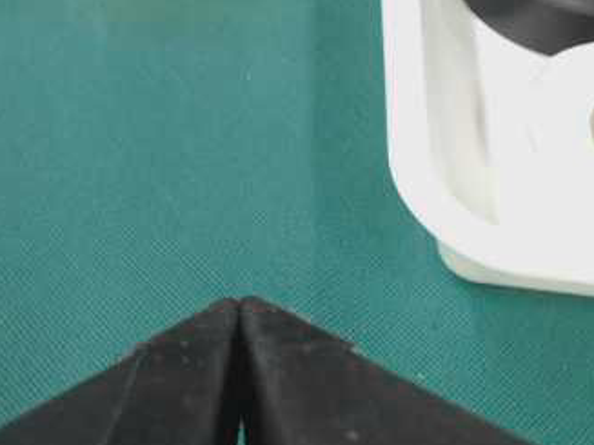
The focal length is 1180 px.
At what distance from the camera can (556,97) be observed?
34.1 centimetres

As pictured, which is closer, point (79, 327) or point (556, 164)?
point (79, 327)

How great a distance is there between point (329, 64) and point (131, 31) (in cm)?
6.1

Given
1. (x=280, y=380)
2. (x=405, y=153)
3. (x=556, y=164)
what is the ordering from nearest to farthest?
(x=280, y=380), (x=405, y=153), (x=556, y=164)

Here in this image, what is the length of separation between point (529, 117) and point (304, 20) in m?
0.076

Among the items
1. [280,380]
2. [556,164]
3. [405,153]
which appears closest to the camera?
[280,380]

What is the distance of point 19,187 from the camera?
31.8cm

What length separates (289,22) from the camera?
0.368 metres

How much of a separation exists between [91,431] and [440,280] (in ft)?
0.687

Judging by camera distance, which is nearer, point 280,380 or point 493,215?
point 280,380

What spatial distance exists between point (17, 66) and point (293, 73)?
0.268 feet

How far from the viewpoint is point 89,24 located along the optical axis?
0.362 m

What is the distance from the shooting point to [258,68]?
0.354 meters

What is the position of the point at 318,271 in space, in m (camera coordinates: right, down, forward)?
(0.006, 0.013, 0.307)

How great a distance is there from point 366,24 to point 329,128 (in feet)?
0.151

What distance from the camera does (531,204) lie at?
12.85 inches

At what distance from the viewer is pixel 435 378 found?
0.946ft

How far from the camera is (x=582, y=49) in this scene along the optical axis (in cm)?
34.8

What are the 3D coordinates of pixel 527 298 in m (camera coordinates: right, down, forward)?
(0.059, 0.020, 0.306)

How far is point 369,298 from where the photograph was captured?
11.91 inches

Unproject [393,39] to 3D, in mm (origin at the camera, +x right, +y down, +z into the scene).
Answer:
(25, -48, 314)

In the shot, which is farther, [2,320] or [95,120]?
[95,120]
